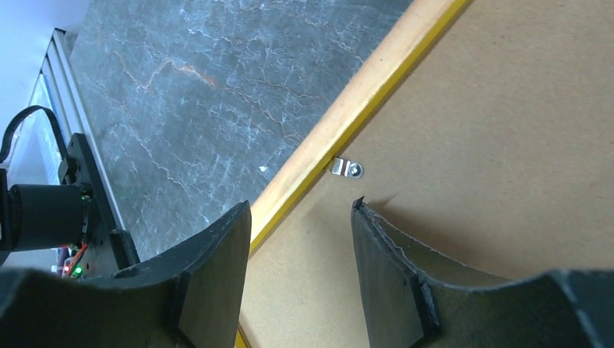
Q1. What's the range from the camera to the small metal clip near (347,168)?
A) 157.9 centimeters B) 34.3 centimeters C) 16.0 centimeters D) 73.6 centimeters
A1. C

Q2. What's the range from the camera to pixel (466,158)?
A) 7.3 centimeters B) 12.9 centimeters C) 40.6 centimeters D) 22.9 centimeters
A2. B

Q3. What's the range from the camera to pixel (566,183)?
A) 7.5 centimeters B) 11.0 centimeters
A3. B

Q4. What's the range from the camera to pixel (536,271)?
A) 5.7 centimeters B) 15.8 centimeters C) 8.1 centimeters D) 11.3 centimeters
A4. D

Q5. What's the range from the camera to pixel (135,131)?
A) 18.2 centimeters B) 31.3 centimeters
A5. B

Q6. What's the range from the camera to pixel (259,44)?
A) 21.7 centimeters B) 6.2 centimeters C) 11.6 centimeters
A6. A

